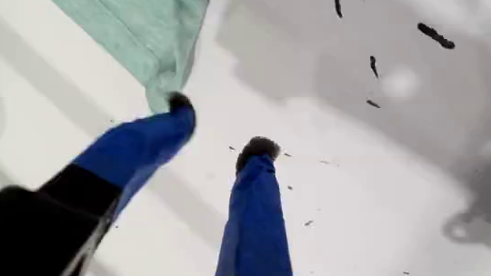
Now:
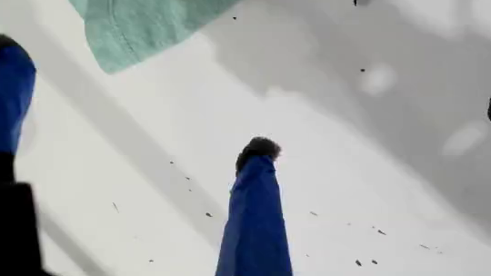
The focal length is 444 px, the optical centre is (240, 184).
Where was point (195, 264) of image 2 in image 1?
[150, 222]
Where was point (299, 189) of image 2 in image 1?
[211, 116]
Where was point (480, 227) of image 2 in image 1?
[365, 120]
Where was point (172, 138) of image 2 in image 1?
[102, 88]
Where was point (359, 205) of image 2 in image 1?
[263, 122]
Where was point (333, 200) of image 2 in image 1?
[241, 122]
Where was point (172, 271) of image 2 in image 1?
[133, 235]
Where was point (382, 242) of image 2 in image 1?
[291, 159]
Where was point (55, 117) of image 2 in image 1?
[10, 88]
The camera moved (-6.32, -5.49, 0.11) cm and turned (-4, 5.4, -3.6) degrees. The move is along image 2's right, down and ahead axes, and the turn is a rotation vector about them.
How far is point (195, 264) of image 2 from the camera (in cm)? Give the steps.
Match in image 1: (150, 222)
Lens distortion: small
Corrected for the turn = (150, 222) rotated by (4, -5.4, 3.6) degrees = (105, 184)
Disparity in x = 105 - 195 = -90 px
Pixels from centre = 105 - 240 = -135 px
Depth = (focal length * move right - pixels from centre * move ahead) / disparity = (444 * (-6.32) - (-135) * 0.11) / (-90) = (-2806.08 - (-14.85)) / (-90) = -2791.23 / (-90) = 31.0 cm
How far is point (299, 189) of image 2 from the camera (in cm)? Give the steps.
Match in image 1: (211, 116)
Lens distortion: small
Corrected for the turn = (211, 116) rotated by (4, -5.4, 3.6) degrees = (173, 80)
Disparity in x = 173 - 299 = -126 px
Pixels from centre = 173 - 240 = -67 px
Depth = (focal length * move right - pixels from centre * move ahead) / disparity = (444 * (-6.32) - (-67) * 0.11) / (-126) = (-2806.08 - (-7.37)) / (-126) = -2798.71 / (-126) = 22.2 cm
